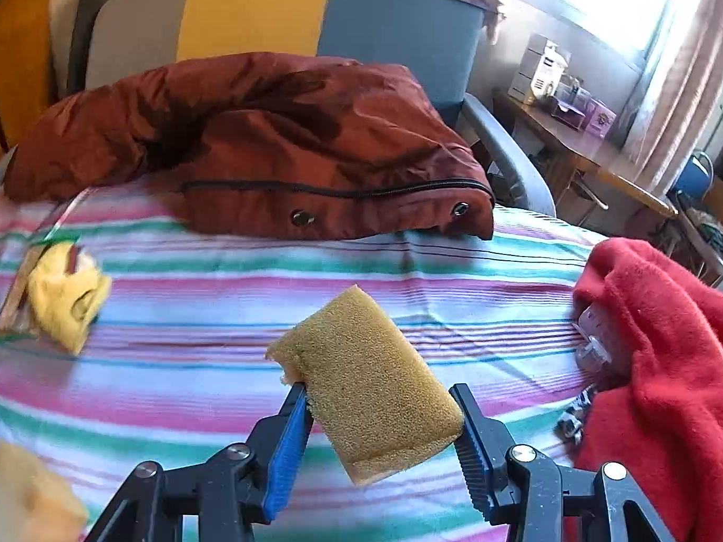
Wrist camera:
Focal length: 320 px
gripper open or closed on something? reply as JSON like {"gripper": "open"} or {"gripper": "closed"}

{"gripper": "closed"}

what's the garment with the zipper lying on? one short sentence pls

The garment with the zipper is lying on the striped fabric.

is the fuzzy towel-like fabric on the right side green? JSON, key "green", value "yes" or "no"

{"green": "no"}

Guess how far the darker sponge at (370, 388) is from the lens. In inches, please.

Approx. 4 in

